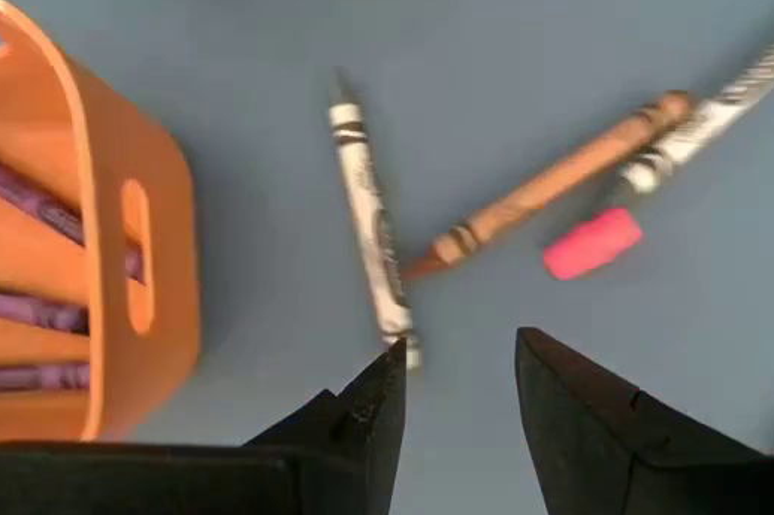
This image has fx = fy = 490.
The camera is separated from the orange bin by 15.1 cm.
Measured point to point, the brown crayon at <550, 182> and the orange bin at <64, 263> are 15.0 cm apart.
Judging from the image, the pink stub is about 2.7 cm long.
